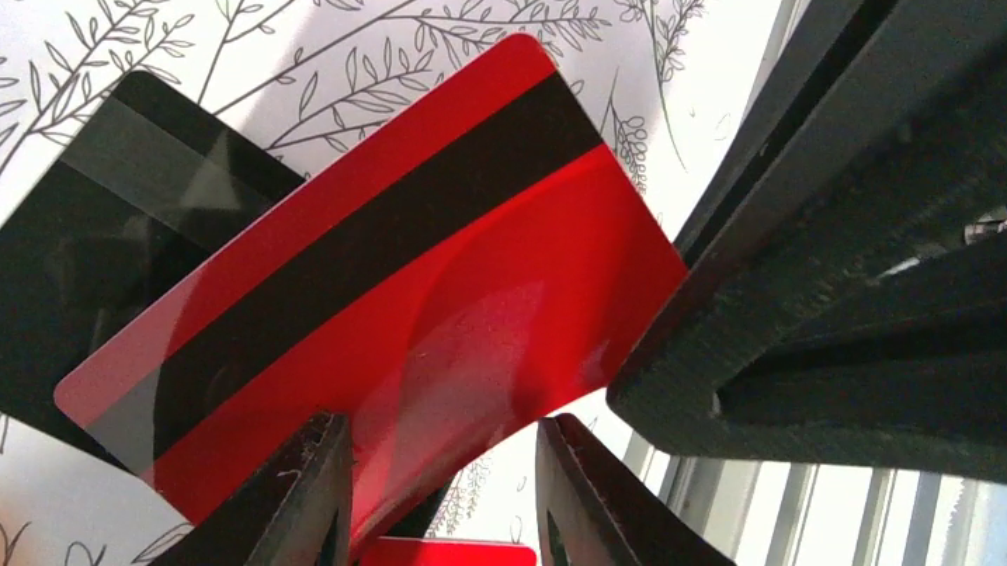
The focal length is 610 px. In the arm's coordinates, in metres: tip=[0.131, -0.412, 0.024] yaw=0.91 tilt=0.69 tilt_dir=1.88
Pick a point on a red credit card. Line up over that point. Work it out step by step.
Red credit card: pixel (438, 295)
Going straight down, the gripper lands at: (444, 445)
Error right in the picture: about -0.006 m
Error up in the picture: about 0.024 m
Picture right, in the arm's axes = (cos(yaw), sin(yaw)) = (cos(0.91), sin(0.91)) = (0.614, 0.790)
Picture up, in the arm's axes = (-sin(yaw), cos(yaw)) = (-0.790, 0.614)
Move = error right * picture right + error up * picture up = -0.006 * (0.614, 0.790) + 0.024 * (-0.790, 0.614) = (-0.023, 0.010) m
Goal = tip + move = (0.131, -0.412) + (-0.023, 0.010) = (0.108, -0.402) m
Distance to move = sqrt((-0.023)^2 + 0.010^2) = 0.025 m
Lined up before the move (within 0.02 m)? 0.025 >= 0.02, so no
